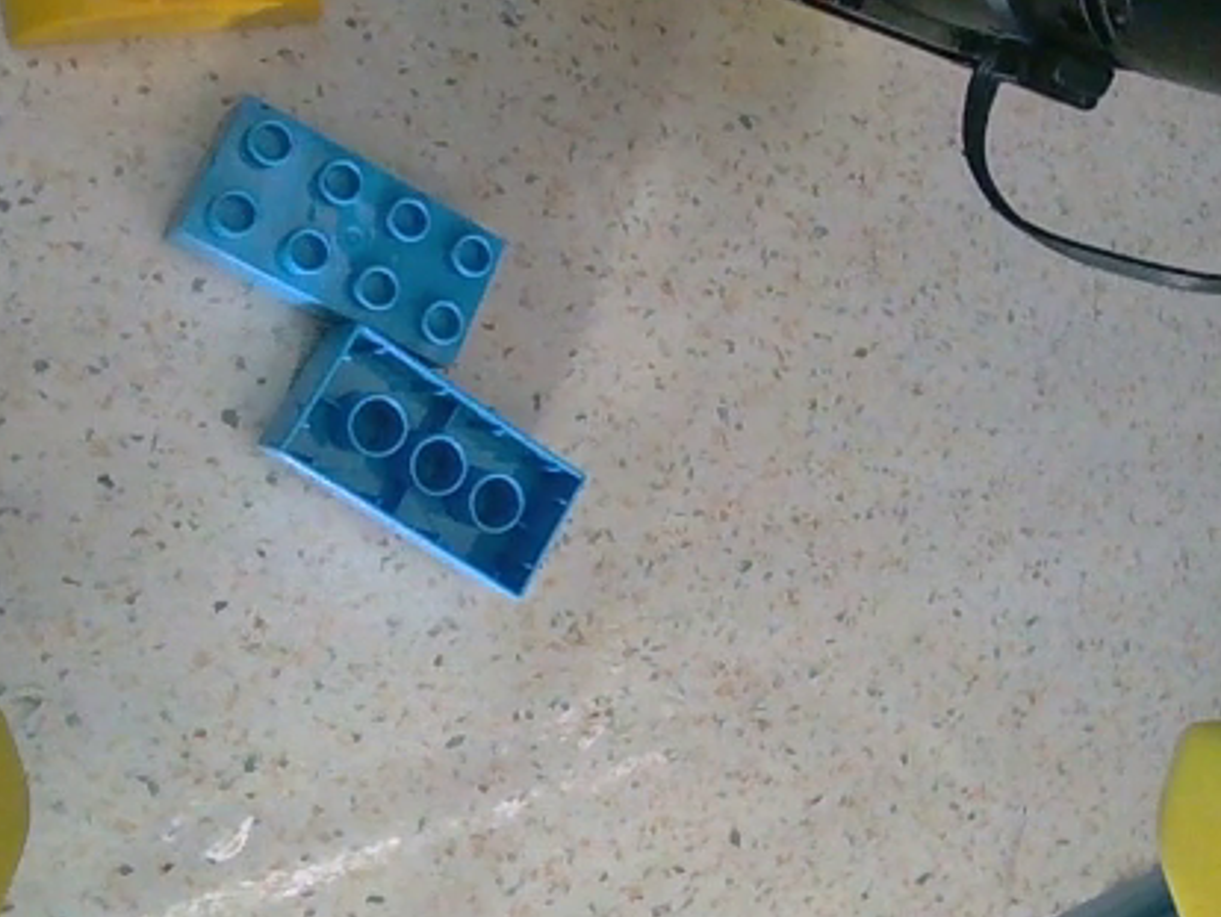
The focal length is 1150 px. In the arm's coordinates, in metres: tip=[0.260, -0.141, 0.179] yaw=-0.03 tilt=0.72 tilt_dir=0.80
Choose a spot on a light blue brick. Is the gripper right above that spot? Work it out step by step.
Light blue brick: at (287, 207)
Spot straight below the gripper: (183, 543)
Gap right in the picture: about 0.016 m
Gap up in the picture: about 0.070 m
Picture right, in the arm's axes = (cos(yaw), sin(yaw)) = (cos(-0.03), sin(-0.03)) = (1.000, -0.030)
Picture up, in the arm's axes = (-sin(yaw), cos(yaw)) = (0.030, 1.000)
Move = gap right * picture right + gap up * picture up = 0.016 * (1.000, -0.030) + 0.070 * (0.030, 1.000) = (0.018, 0.070) m
Target = tip + move = (0.260, -0.141) + (0.018, 0.070) = (0.278, -0.071) m
Distance to move = sqrt(0.018^2 + 0.070^2) = 0.072 m
Lined up (within 0.02 m)? 0.072 >= 0.02, so no
